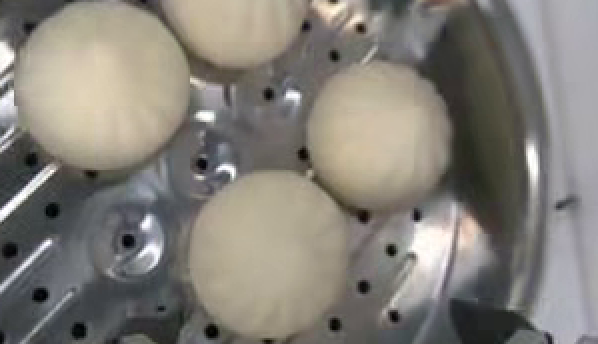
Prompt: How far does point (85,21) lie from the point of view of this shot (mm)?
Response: 274 mm

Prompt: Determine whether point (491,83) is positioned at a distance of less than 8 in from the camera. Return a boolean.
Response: false

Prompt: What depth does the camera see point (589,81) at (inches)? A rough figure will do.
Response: 22 in

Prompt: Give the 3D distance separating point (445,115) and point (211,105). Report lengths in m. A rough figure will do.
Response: 0.11 m

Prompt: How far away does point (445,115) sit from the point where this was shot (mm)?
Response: 317 mm

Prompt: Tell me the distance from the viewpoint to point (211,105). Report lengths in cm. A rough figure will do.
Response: 32 cm

